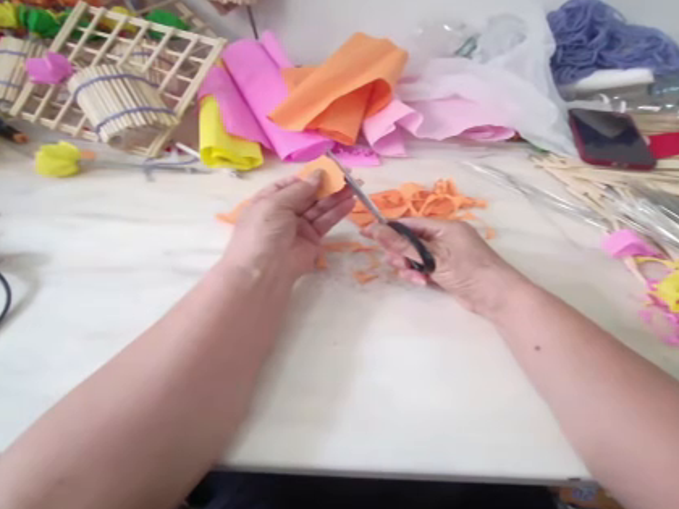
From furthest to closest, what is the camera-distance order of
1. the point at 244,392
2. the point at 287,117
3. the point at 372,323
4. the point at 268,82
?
the point at 268,82 > the point at 287,117 > the point at 372,323 > the point at 244,392

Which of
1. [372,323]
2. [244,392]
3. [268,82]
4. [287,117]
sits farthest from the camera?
[268,82]

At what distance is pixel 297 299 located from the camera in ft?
1.25

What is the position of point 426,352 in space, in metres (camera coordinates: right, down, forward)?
(0.058, 0.086, 0.338)

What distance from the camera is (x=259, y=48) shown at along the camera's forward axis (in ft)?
2.08

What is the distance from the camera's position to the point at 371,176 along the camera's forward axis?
1.791 ft

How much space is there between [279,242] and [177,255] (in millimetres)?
114

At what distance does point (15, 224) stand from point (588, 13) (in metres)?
0.70

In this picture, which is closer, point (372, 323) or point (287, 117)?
point (372, 323)

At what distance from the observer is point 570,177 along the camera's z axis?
53.2 centimetres

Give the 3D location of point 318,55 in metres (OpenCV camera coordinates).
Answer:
(-0.029, -0.370, 0.690)

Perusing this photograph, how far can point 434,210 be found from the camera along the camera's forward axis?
1.528 ft

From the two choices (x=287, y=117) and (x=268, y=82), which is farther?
(x=268, y=82)

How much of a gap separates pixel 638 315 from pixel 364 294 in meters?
0.20

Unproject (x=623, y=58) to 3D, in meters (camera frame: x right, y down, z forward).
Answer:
(0.363, -0.334, 0.616)

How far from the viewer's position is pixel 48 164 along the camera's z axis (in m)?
0.49

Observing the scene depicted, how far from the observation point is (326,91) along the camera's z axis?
542mm

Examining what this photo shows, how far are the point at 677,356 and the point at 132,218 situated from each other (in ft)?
1.48

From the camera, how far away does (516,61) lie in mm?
596

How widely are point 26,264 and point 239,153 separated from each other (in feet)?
0.77

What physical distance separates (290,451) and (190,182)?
350 millimetres

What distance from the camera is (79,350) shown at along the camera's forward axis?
33.9cm
